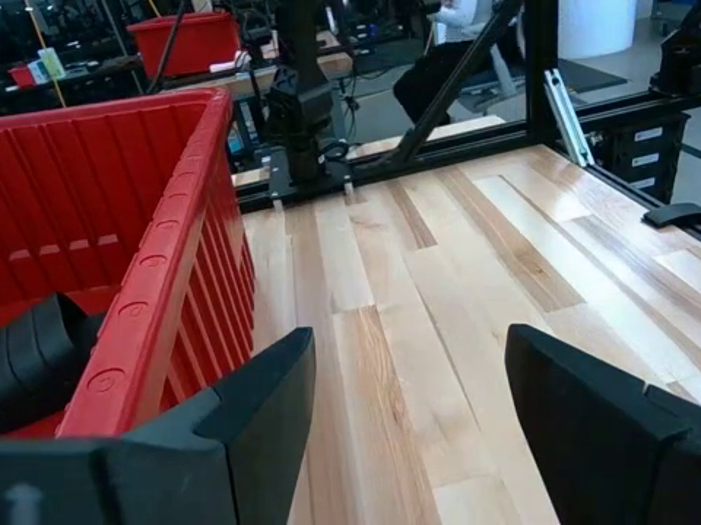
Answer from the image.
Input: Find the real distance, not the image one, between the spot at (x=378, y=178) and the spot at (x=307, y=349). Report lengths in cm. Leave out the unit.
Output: 67.9
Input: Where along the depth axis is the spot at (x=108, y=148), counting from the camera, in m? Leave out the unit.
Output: 0.509
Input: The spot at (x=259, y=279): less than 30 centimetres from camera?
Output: No
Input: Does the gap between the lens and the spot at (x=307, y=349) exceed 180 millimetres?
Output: No
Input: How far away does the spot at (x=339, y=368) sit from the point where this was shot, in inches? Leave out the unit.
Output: 16.3
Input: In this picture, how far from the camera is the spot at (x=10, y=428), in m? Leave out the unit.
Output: 0.395
